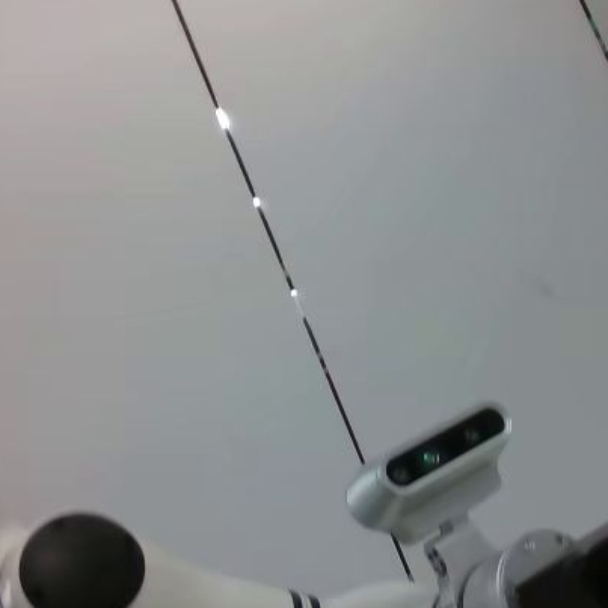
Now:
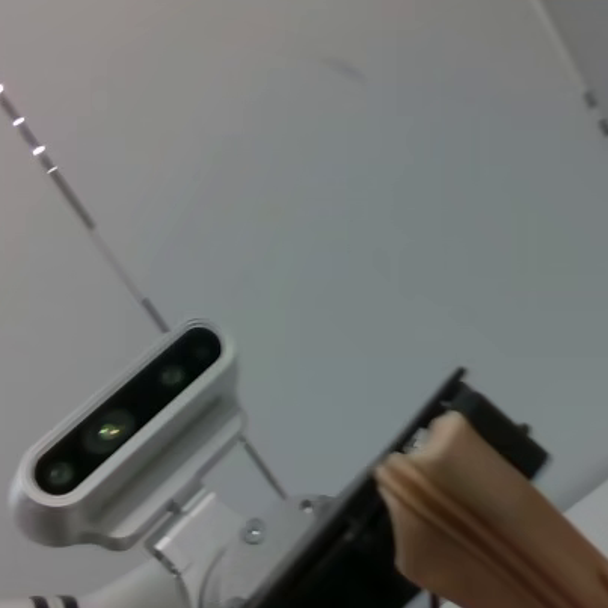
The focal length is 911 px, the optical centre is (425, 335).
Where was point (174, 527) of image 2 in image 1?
[444, 540]
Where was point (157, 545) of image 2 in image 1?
[435, 546]
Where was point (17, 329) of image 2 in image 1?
[261, 462]
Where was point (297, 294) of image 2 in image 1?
hidden
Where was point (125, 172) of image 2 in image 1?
[372, 356]
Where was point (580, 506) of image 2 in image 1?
out of view
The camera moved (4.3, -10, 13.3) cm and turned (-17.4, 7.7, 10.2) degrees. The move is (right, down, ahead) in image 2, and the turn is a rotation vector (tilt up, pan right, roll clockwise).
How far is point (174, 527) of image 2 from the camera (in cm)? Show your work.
Match in image 1: (444, 540)
Lens distortion: small
Corrected for the turn = (444, 540) rotated by (17.4, -7.7, -10.2) degrees = (333, 266)
Parallax in y = 266 - 527 = -261 px
Pixels from centre = 266 - 335 = -69 px
Depth = (focal length * move down - pixels from centre * move ahead) / parallax = (911 * (-10) - (-69) * 13.3) / (-261) = (-9110 - (-917.7)) / (-261) = -8192.3 / (-261) = 31.4 cm
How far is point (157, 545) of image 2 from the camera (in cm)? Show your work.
Match in image 1: (435, 546)
Lens distortion: small
Corrected for the turn = (435, 546) rotated by (17.4, -7.7, -10.2) degrees = (325, 273)
Parallax in y = 273 - 545 = -272 px
Pixels from centre = 273 - 335 = -62 px
Depth = (focal length * move down - pixels from centre * move ahead) / parallax = (911 * (-10) - (-62) * 13.3) / (-272) = (-9110 - (-824.6)) / (-272) = -8285.4 / (-272) = 30.5 cm
